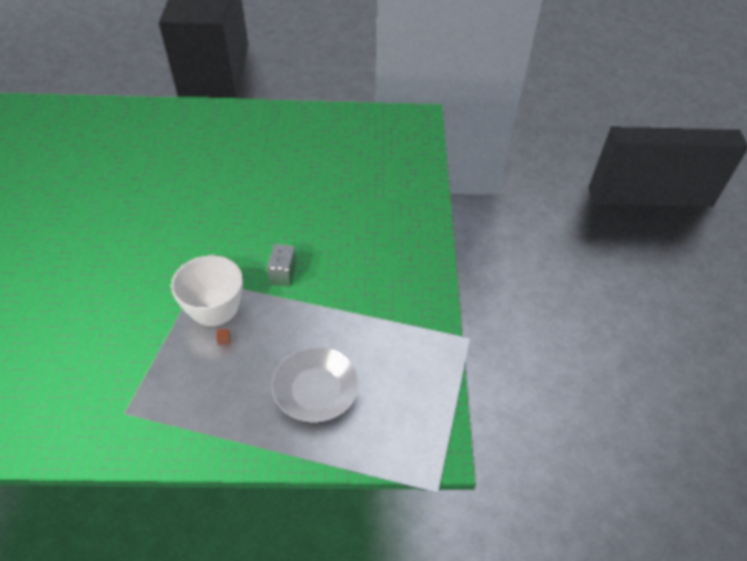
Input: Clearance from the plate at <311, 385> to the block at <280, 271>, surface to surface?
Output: About 176 mm.
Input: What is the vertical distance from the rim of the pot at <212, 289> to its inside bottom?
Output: About 77 mm.
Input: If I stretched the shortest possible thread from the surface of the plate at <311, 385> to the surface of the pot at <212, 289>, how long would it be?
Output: About 148 mm.
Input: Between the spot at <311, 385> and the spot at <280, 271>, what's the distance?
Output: About 256 mm.
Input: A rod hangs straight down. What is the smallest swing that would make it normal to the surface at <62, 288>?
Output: About 0°.
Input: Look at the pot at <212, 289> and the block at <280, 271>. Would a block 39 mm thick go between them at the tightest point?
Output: Yes.
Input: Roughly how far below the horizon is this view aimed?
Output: About 50°.
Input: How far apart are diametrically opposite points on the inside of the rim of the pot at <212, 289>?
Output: About 127 mm.
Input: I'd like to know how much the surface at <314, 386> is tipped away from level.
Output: About 0°.
